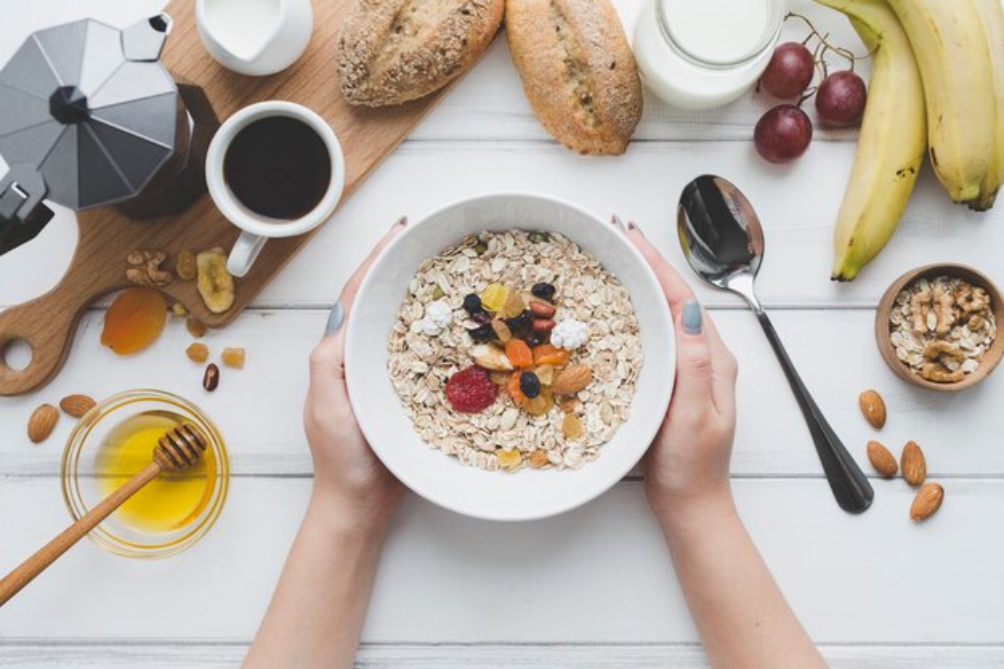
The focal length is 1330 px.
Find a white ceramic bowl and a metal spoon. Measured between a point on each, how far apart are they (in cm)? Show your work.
White ceramic bowl: pixel (446, 467), depth ≈ 67.7 cm
Metal spoon: pixel (735, 271), depth ≈ 72.0 cm
Gap across the image ≈ 18.5 cm
Depth gap = 72.0 - 67.7 = 4.3 cm
Distance = √(gap across the image² + depth gap²) = √(18.5² + 4.3²) = 19.0 cm
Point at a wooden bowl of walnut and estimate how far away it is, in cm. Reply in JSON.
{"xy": [940, 326], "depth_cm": 70.4}
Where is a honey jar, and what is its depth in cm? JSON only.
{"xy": [125, 456], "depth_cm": 72.8}
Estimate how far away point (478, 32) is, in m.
0.70
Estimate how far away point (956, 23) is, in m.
0.68
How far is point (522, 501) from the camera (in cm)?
67.2
